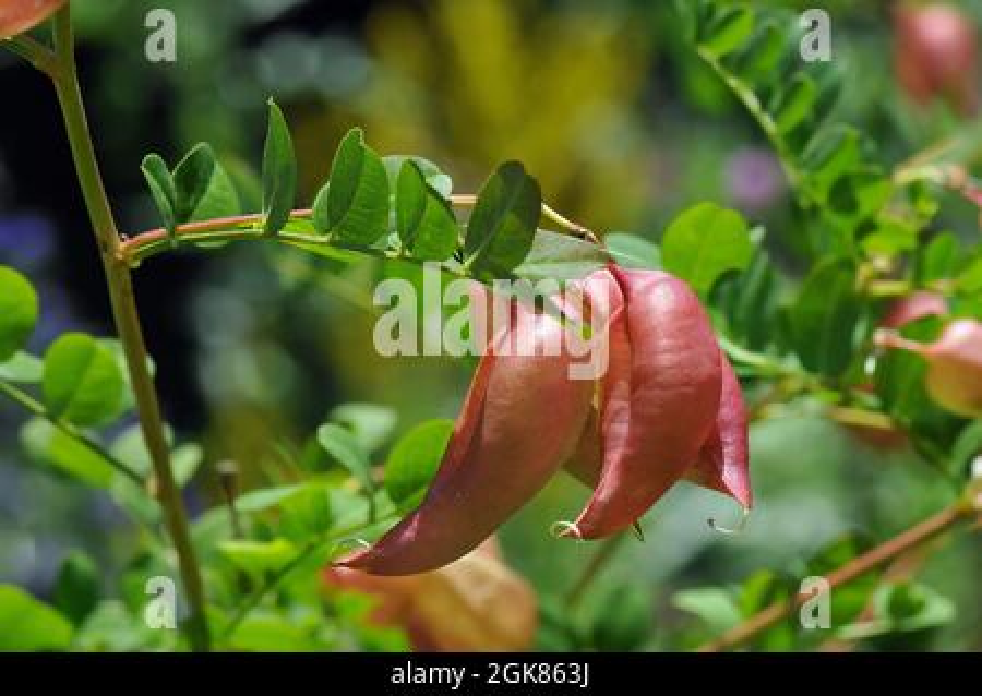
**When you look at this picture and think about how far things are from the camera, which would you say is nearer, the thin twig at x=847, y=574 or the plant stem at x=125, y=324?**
the plant stem

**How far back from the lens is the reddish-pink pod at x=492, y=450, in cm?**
46.4 cm

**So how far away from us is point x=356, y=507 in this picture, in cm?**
55.2 cm

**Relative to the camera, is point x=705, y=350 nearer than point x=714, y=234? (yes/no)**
yes

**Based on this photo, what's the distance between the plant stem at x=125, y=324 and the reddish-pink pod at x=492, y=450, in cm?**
6.5 cm

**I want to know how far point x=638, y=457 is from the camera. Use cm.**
45.9 cm

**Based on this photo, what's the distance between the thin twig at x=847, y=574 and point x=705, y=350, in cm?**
15.3 cm

